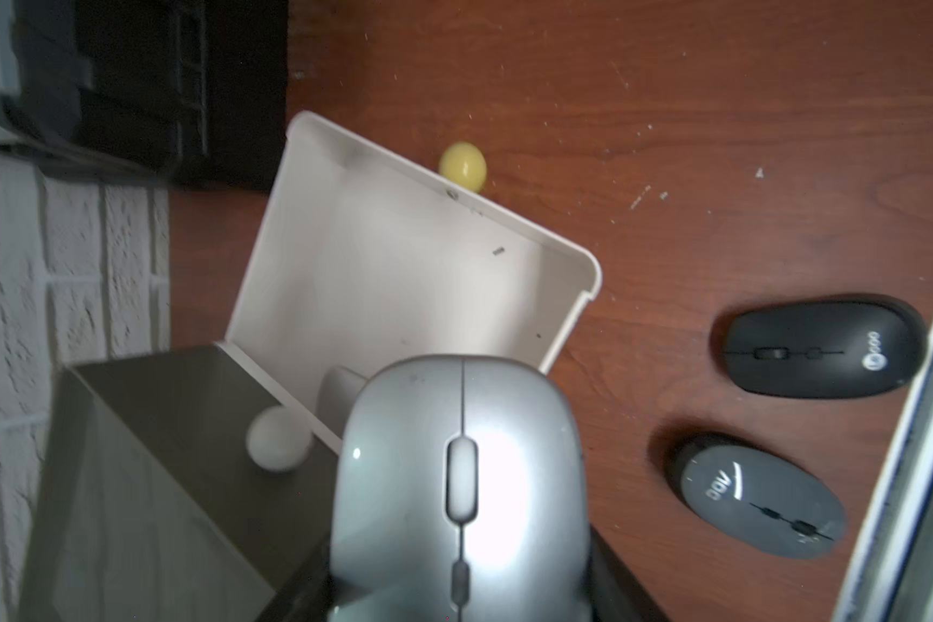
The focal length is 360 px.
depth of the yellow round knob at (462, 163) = 249mm
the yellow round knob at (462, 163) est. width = 33mm
